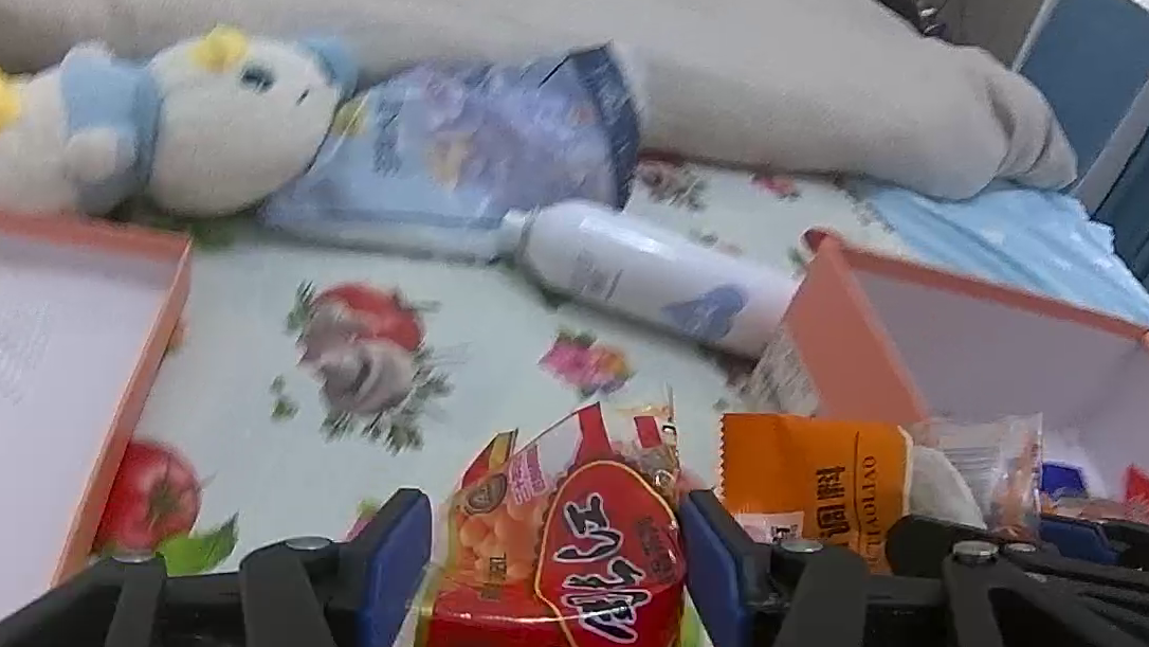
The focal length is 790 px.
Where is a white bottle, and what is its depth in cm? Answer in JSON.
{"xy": [607, 257], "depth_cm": 48.0}
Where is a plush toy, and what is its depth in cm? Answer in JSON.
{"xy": [207, 128], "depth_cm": 40.6}
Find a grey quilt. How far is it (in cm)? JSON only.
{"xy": [766, 61], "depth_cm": 74.0}
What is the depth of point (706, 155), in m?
0.709
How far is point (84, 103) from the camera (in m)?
0.377
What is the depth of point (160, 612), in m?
0.082
